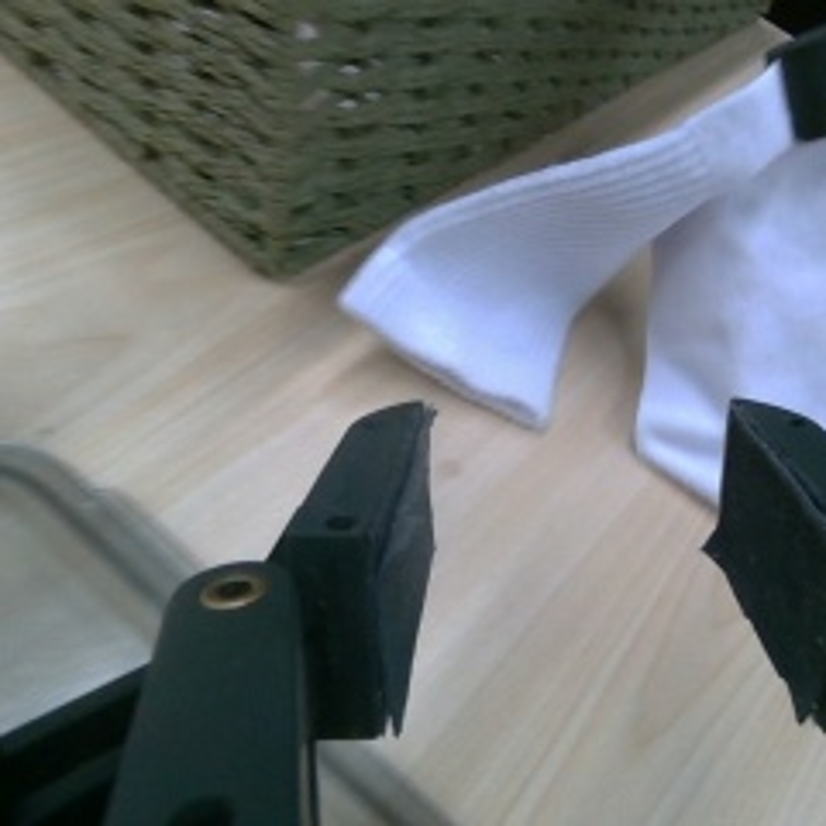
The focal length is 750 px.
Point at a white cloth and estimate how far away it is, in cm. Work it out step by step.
Location: (745, 201)
Edge pixels: (640, 449), (784, 99)
Size in the image = sqrt((784 - 640)^2 + (449 - 99)^2) = 378 px
True size: about 10.2 cm
Distance = focal length * true size / size in the image = 750 * 10.2 / 378 = 20.2 cm
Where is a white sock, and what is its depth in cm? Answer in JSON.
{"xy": [772, 335], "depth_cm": 21.4}
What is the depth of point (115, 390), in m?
0.188
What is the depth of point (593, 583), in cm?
19.4
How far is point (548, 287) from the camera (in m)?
0.209
